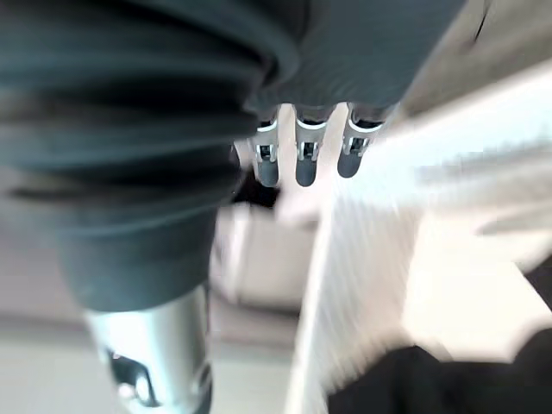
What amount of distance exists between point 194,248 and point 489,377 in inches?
6.30

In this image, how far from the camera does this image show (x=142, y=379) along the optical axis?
8.1 centimetres

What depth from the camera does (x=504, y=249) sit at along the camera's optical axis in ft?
0.92

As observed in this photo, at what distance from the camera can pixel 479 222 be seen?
0.982 ft

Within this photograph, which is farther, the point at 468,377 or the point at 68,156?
the point at 468,377

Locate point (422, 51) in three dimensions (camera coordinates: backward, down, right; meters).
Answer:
(-0.067, -0.043, 0.040)

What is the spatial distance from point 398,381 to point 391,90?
15.4 centimetres

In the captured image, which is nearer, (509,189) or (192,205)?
(192,205)

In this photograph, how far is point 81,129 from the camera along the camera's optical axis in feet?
0.15

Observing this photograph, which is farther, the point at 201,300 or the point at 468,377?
the point at 468,377

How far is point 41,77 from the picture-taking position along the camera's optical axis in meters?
0.04

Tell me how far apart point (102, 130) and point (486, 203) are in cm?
36.3

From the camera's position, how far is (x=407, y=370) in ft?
0.49

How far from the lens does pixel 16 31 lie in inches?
1.44

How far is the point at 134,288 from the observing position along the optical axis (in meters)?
0.07

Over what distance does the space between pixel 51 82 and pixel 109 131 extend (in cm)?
1.1

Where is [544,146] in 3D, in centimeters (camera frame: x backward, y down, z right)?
(-20.8, -5.8, 22.5)

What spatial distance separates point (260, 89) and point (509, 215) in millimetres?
339

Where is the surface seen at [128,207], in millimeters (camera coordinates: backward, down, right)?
(-55, -2, -30)

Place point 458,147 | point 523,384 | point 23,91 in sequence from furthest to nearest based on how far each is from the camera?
point 458,147 > point 523,384 > point 23,91

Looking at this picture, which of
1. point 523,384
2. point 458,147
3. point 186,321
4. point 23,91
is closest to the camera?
point 23,91

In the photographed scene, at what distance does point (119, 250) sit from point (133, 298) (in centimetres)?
1.6

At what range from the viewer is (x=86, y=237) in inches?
2.37
